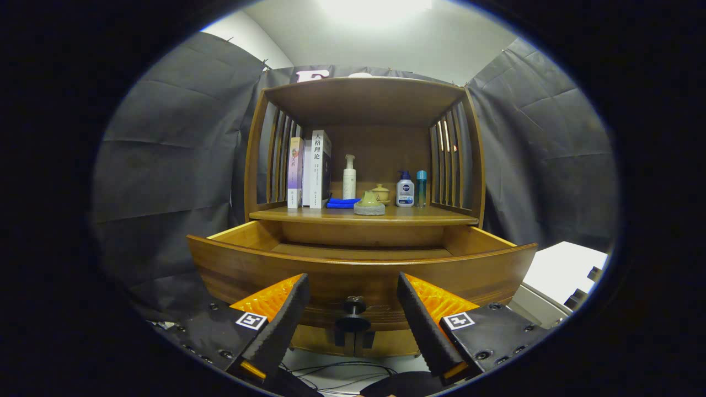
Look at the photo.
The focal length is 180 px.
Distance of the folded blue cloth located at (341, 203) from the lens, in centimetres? The camera is 54.2 cm from the folded blue cloth located at (341, 203).
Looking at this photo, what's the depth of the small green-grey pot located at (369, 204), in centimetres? Around 40.8 cm.
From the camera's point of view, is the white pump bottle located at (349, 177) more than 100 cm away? No
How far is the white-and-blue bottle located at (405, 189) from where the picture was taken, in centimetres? About 60.0 cm from the camera.
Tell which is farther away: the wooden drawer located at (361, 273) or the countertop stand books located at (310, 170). The farther one is the countertop stand books.
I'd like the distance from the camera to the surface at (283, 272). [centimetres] It's 16.2 cm away.
